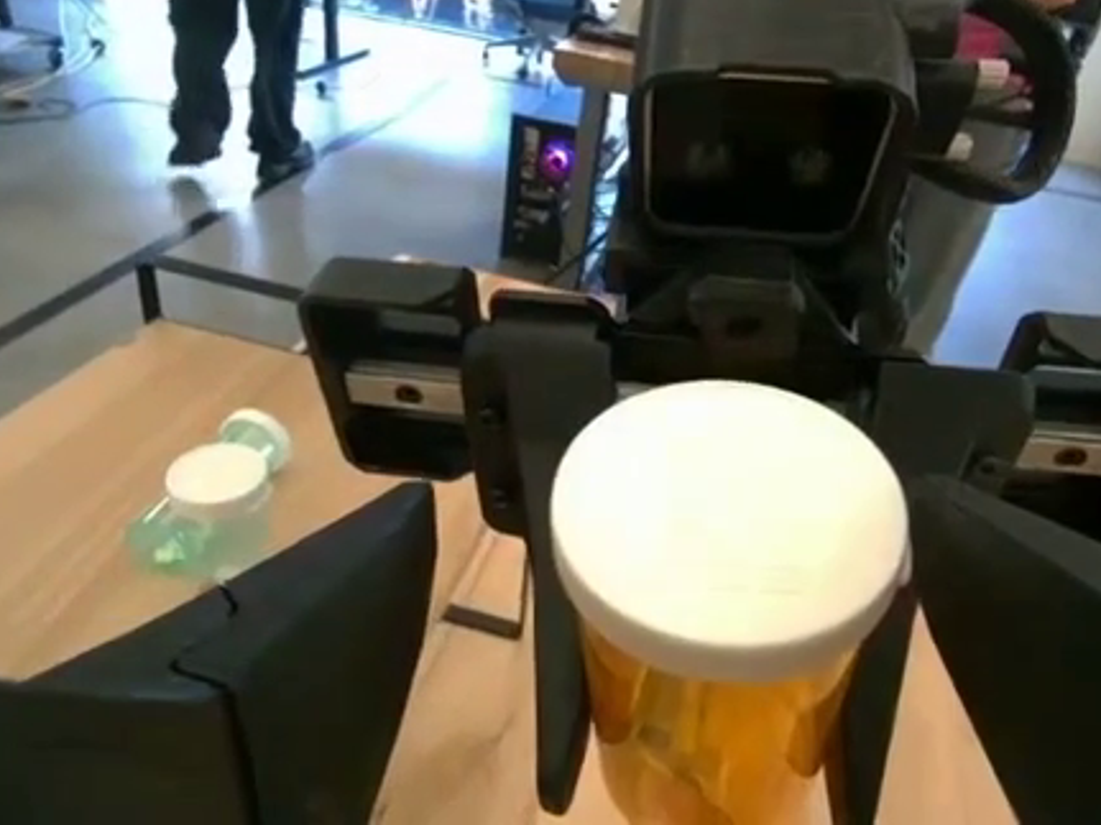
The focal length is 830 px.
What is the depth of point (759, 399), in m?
0.110
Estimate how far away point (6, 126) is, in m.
3.073
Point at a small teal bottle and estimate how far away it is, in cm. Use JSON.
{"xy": [195, 529], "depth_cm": 22.5}
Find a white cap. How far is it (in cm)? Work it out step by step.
Position in the image: (729, 514)
Edge pixels: (555, 531), (905, 531)
Apparent size = 905 − 555 = 350 px
Actual size ≈ 4.1 cm
Distance = focal length × actual size ÷ apparent size = 830 × 4.1 ÷ 350 = 9.7 cm
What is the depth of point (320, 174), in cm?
311.7
